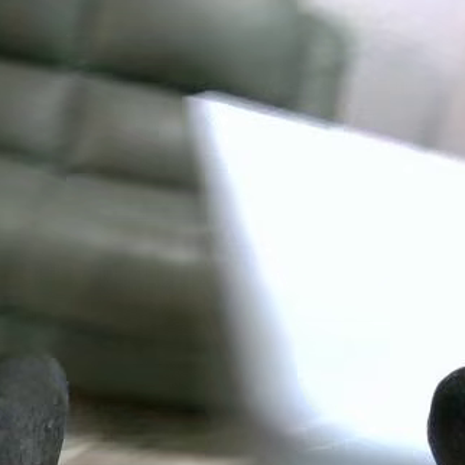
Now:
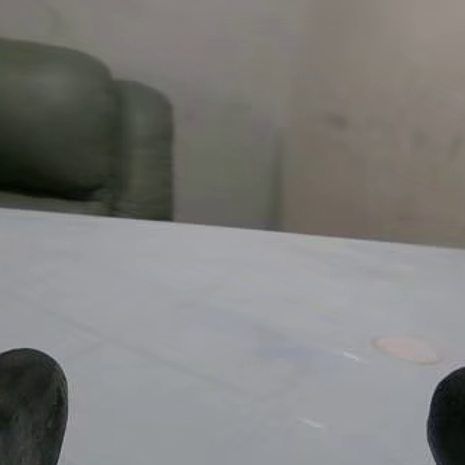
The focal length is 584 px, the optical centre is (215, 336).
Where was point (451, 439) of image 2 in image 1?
on the gripper
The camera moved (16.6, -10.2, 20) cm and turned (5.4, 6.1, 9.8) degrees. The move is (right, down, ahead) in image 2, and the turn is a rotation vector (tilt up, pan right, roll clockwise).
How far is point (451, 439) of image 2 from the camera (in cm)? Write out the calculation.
Match in image 1: it moves with the camera, so can't triangulate
Depth by eye ≈ 9.5 cm
